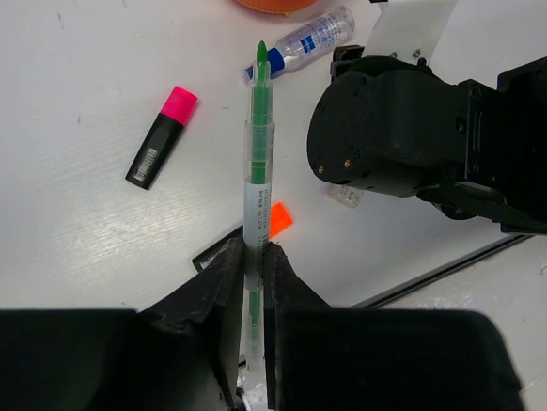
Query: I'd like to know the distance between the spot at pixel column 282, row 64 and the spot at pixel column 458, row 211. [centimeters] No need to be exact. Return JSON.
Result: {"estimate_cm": 24}
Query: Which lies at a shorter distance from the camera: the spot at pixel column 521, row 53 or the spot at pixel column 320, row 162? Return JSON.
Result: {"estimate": "spot at pixel column 320, row 162"}
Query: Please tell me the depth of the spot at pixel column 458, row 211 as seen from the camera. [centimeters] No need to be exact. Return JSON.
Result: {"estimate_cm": 22}
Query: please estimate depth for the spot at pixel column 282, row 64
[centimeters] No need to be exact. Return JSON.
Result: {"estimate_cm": 37}
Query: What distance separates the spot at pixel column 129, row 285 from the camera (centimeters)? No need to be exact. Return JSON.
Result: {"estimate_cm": 35}
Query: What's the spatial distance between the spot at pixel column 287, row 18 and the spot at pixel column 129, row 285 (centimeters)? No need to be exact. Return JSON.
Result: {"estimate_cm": 32}
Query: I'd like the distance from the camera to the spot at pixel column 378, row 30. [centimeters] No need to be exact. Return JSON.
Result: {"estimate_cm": 25}
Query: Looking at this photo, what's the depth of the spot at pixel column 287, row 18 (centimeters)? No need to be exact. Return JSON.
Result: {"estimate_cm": 40}
